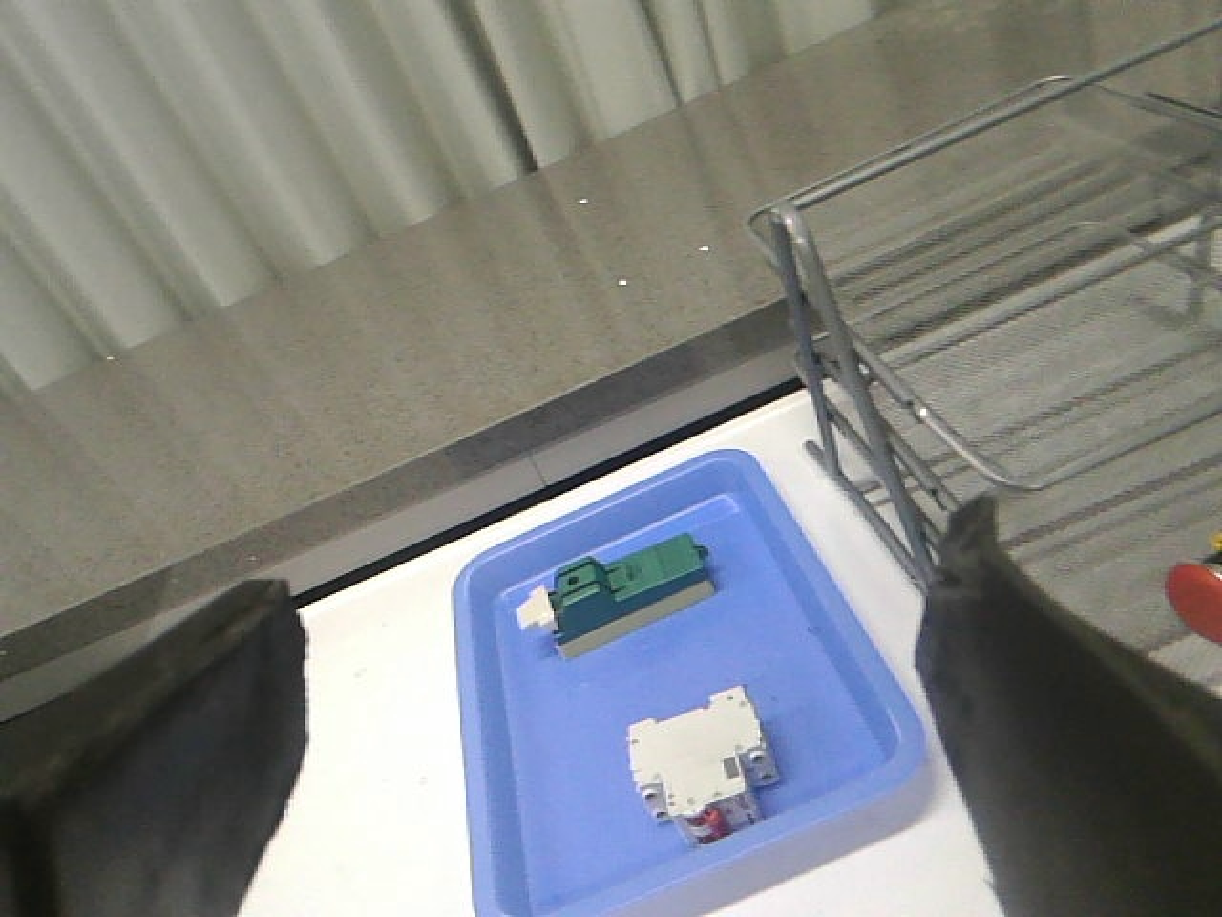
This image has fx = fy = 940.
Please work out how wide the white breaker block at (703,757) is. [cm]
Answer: 7.2 cm
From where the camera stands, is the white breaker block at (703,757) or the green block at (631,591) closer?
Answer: The white breaker block
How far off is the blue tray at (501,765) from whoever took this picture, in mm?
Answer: 577 mm
